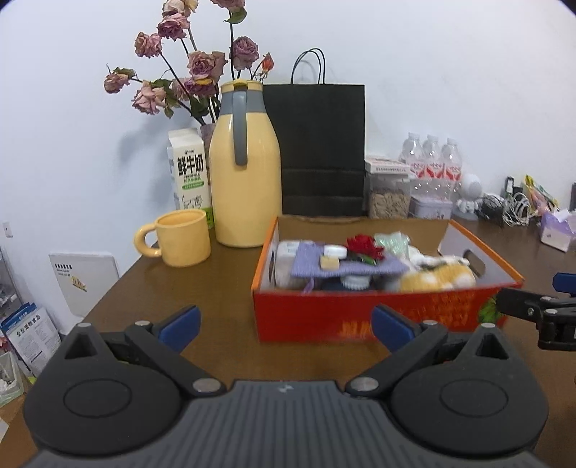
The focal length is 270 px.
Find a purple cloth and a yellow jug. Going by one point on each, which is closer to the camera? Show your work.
Purple cloth: pixel (313, 265), depth ≈ 32.9 cm
Yellow jug: pixel (247, 184), depth ≈ 46.1 cm
Comparison: 32.9 < 46.1
Closer: purple cloth
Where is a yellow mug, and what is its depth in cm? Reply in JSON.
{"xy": [182, 243], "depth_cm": 42.5}
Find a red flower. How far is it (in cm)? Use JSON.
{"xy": [364, 247], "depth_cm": 33.2}
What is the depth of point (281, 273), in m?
0.359
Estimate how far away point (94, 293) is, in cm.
89.2
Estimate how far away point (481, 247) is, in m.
0.330
